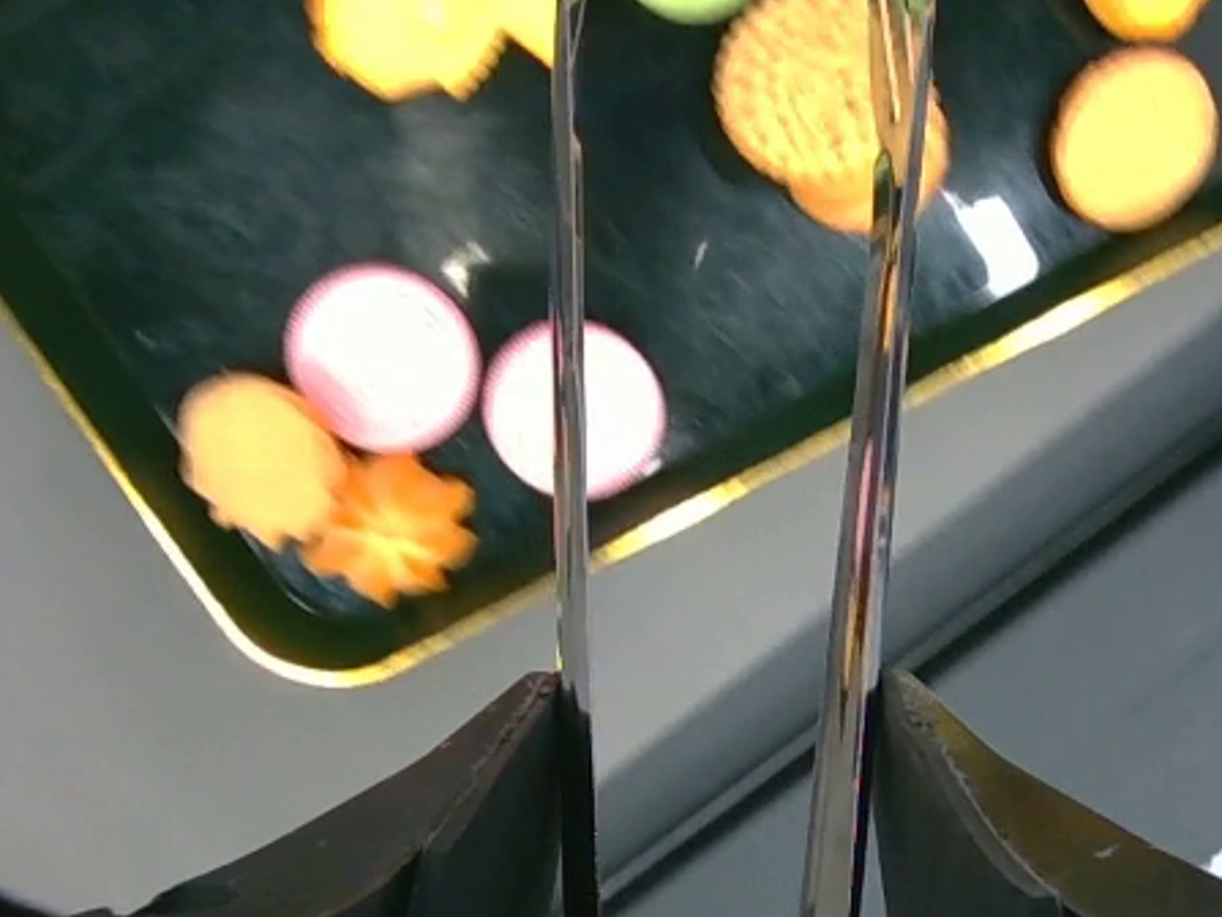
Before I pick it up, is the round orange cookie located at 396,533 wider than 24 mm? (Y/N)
Y.

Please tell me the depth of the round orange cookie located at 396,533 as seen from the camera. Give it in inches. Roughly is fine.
Approximately 11 in.

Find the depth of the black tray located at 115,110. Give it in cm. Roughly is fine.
Approximately 24 cm.

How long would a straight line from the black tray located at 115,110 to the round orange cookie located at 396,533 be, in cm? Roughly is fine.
Approximately 12 cm.

